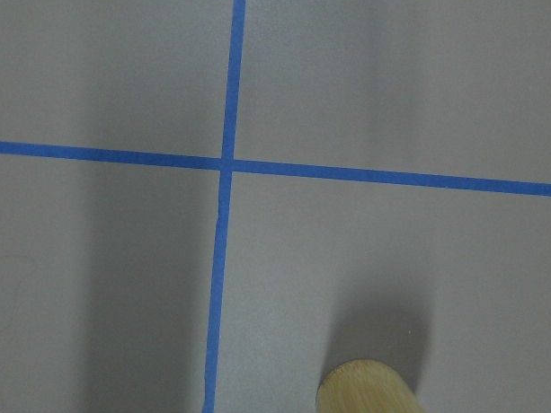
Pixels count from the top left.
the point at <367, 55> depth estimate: 0.34 m.
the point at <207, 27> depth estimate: 0.34 m.
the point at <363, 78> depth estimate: 0.34 m.
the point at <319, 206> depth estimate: 0.35 m.
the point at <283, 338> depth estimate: 0.35 m.
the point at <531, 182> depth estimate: 0.35 m.
